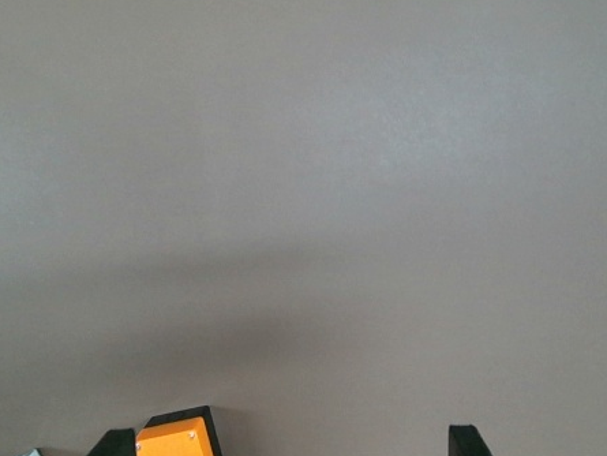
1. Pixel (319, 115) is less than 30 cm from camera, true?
no
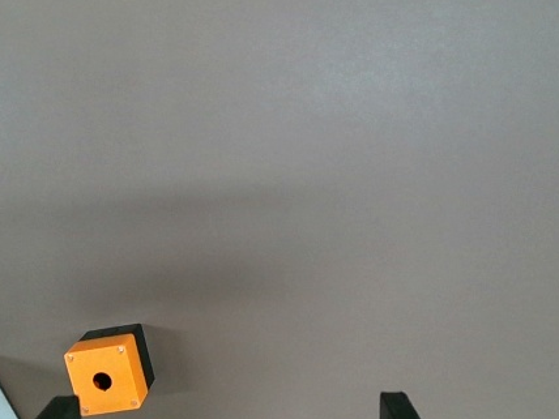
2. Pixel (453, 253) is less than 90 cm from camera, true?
yes
